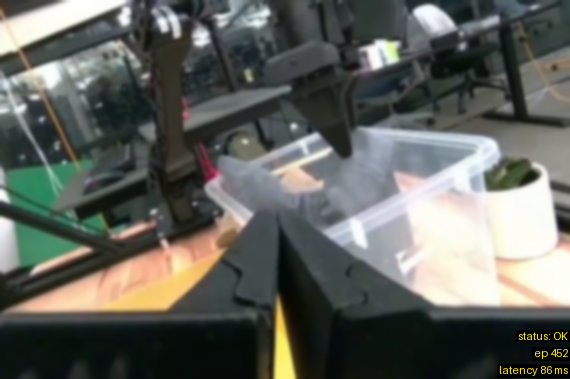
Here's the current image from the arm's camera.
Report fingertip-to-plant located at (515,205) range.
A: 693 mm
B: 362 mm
B
